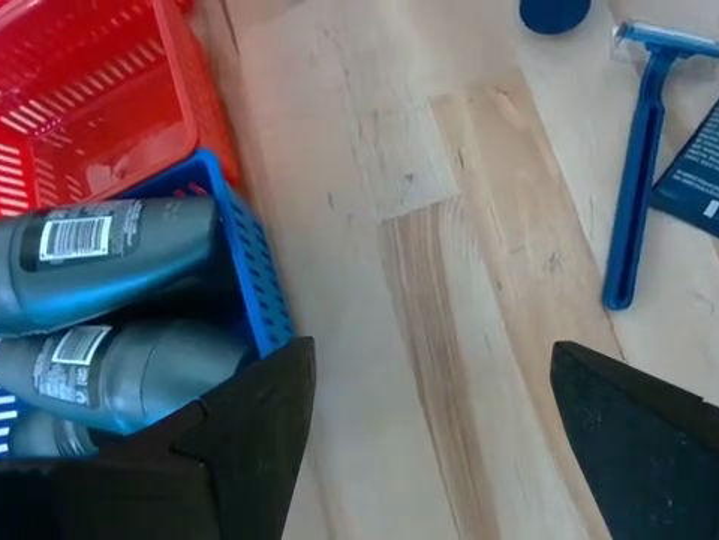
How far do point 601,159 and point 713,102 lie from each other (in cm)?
5.1

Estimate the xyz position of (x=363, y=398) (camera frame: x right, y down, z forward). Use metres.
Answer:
(0.002, 0.058, 0.220)

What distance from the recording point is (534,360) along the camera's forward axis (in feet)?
0.657

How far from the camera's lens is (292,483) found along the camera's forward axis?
9.1 centimetres

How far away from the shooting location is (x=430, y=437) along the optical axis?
20.8 cm

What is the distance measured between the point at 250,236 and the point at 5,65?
0.175m

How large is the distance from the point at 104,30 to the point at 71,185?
9.0 centimetres

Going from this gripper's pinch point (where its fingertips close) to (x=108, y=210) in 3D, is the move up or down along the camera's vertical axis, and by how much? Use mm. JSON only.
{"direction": "up", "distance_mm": 42}

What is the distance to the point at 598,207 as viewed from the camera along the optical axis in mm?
203

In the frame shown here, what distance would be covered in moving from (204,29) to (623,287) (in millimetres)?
264

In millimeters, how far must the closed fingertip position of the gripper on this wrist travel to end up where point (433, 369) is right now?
108

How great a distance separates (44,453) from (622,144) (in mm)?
283

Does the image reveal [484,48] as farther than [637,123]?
Yes

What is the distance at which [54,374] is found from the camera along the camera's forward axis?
186 millimetres

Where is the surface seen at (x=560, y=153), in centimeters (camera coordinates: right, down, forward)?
(9.1, -5.2, 21.2)

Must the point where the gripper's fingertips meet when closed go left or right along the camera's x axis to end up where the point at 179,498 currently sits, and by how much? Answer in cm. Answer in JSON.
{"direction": "left", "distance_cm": 3.6}

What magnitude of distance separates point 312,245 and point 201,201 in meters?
0.068

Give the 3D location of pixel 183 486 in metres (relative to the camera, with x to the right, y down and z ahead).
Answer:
(-0.019, 0.023, 0.053)

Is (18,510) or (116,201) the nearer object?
(18,510)

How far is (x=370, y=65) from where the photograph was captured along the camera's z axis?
0.250 m

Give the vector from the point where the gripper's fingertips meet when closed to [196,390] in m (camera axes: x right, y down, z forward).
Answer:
(-0.072, 0.021, 0.059)

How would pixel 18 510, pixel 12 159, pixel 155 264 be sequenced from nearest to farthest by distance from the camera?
pixel 18 510, pixel 155 264, pixel 12 159

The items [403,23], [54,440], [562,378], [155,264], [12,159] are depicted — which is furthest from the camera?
[12,159]

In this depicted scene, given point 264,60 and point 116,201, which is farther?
point 264,60

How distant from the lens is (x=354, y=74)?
252 mm

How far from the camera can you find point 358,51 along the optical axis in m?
0.254

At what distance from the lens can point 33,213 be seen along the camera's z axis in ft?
0.607
